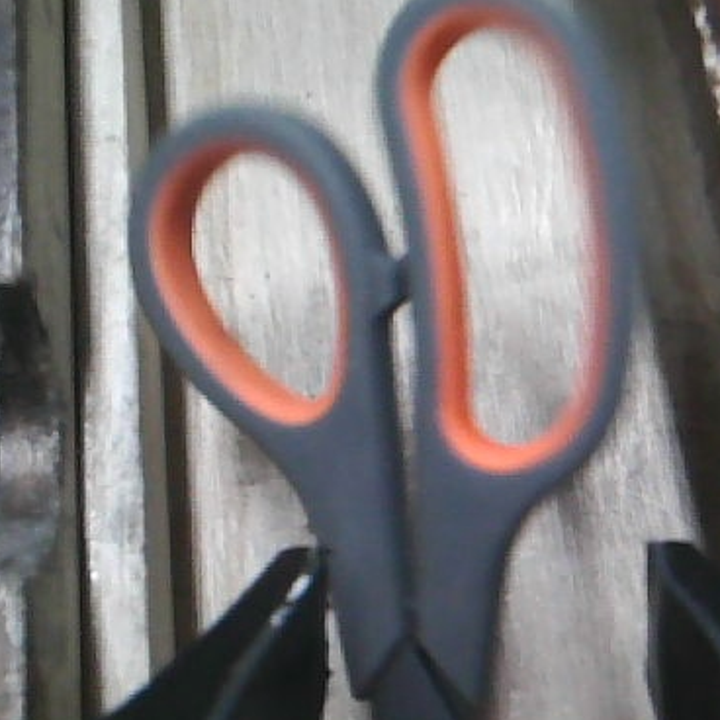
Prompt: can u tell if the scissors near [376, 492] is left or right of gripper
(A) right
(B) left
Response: (B)

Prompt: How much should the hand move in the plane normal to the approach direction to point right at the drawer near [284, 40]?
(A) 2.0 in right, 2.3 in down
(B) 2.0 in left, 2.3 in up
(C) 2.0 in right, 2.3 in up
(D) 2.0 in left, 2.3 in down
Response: (B)

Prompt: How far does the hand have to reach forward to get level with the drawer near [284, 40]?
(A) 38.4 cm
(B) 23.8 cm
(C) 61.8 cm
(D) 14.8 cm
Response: (D)

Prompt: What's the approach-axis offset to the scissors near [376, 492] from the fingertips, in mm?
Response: 15 mm.

